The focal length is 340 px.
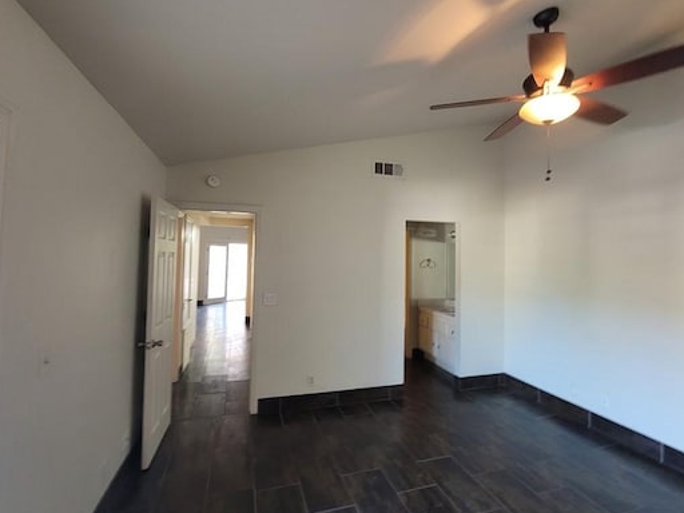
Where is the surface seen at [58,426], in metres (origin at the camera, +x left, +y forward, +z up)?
(1.30, 1.64, -0.78)

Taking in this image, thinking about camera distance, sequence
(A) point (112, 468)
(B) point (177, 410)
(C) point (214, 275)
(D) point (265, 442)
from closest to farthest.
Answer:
(A) point (112, 468), (D) point (265, 442), (B) point (177, 410), (C) point (214, 275)

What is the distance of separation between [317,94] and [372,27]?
75cm

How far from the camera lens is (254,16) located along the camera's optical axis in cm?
139

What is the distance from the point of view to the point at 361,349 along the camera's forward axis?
3.79 m

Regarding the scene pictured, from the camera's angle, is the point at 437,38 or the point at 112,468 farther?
the point at 112,468

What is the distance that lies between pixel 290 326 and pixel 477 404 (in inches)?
87.7

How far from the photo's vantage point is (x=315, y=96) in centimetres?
233

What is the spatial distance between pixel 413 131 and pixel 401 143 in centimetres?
19

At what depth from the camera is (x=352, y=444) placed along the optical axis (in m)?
2.97

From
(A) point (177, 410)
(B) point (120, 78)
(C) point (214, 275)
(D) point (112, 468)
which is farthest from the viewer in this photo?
(C) point (214, 275)

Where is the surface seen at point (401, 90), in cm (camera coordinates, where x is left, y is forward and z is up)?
(-46, 249, 127)

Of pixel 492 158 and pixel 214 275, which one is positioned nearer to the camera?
pixel 492 158

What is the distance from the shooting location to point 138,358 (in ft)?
9.26

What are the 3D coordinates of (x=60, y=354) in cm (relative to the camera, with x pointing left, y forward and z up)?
(129, 163, -45)

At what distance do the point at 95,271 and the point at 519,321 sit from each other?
13.6 feet

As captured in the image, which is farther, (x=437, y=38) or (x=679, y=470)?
(x=679, y=470)

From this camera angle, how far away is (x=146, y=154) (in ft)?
9.03

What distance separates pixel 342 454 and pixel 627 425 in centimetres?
244

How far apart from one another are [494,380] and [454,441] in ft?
5.16

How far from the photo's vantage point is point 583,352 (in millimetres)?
3249

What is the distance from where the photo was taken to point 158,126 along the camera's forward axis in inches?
93.8

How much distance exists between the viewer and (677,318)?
251 cm
